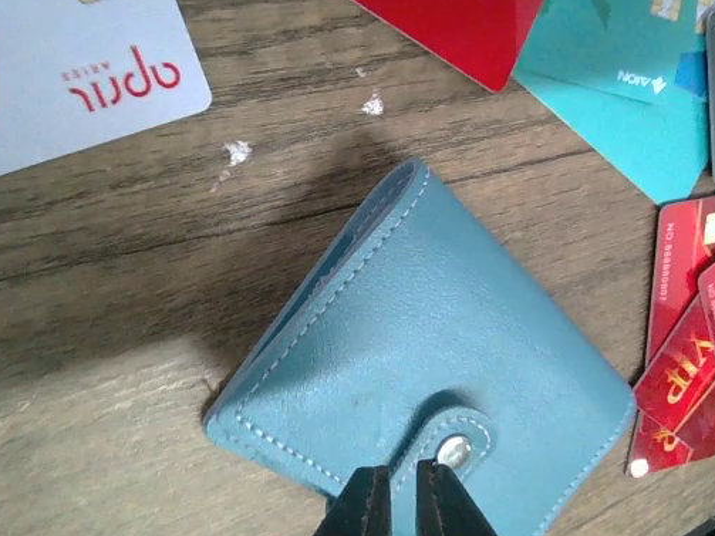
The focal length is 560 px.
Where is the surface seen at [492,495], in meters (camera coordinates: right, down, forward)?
(0.037, 0.062, 0.146)

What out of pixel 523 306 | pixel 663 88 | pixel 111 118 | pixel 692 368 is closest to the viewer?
pixel 111 118

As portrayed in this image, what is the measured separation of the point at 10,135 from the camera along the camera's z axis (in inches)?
4.19

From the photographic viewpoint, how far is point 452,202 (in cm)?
12.3

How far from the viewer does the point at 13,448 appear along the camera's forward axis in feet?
0.39

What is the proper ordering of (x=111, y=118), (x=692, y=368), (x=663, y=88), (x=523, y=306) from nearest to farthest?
(x=111, y=118) → (x=523, y=306) → (x=663, y=88) → (x=692, y=368)

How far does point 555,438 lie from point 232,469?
8.7cm

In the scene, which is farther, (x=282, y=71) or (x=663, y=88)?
(x=663, y=88)

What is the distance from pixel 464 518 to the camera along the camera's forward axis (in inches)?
2.74

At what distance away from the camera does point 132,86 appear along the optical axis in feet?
0.37

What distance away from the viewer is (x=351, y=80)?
12.8 cm

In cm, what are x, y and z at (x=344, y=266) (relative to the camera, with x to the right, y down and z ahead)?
(-0.2, 0.0, 11.6)

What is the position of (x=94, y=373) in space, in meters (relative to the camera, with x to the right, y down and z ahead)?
(-0.056, 0.022, 0.121)

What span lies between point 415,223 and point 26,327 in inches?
3.19

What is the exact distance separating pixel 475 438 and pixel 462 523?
68 mm

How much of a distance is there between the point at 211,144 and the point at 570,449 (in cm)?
12.5

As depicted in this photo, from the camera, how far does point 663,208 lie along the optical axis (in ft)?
0.57

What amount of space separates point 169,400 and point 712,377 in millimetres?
195

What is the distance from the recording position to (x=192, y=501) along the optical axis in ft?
0.45

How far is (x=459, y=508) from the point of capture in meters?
0.07

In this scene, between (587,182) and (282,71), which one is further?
(587,182)

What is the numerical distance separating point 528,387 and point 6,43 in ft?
0.44
